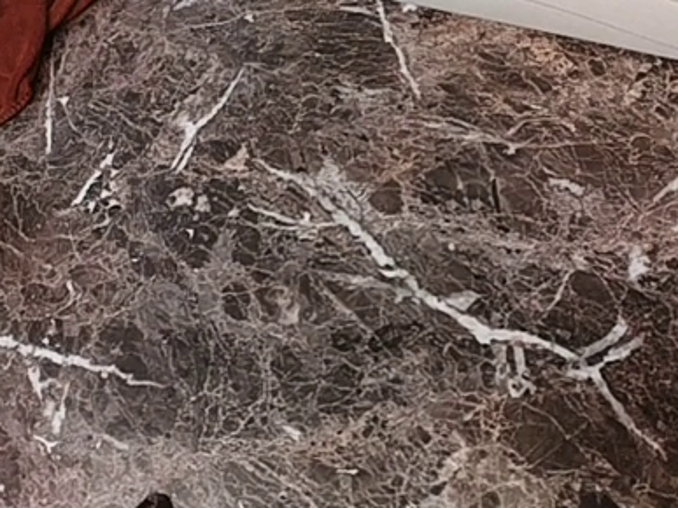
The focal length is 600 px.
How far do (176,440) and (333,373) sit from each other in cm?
8.2

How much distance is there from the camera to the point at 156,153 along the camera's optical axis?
1.067 feet

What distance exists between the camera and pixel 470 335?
238 mm

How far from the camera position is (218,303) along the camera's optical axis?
279 mm

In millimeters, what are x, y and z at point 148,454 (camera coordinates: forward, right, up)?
(263, -90, -94)

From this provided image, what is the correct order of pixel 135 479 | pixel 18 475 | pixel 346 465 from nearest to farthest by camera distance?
pixel 346 465, pixel 135 479, pixel 18 475

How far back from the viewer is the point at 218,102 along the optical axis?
0.325 m

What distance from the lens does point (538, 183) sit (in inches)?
9.90

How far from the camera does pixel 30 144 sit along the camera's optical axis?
0.368m

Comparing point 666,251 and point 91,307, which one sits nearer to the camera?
point 666,251

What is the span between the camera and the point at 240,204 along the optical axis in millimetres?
295

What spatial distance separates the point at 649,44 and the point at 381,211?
148 mm

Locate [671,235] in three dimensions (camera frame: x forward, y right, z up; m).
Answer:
(0.224, 0.139, 0.007)

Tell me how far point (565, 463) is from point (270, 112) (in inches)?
8.72

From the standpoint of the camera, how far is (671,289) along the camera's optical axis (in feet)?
0.713

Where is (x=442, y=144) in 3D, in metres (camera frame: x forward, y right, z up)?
(0.273, 0.048, 0.051)

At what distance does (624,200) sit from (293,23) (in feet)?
0.682

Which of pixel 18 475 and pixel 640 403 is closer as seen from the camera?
pixel 640 403

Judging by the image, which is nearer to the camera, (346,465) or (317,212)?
(346,465)

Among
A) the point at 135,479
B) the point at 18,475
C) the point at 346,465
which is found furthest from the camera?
the point at 18,475

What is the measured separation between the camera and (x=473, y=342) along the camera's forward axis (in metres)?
0.237

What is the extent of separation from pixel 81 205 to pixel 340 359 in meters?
0.186

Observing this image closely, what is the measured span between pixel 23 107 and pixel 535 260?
14.15 inches
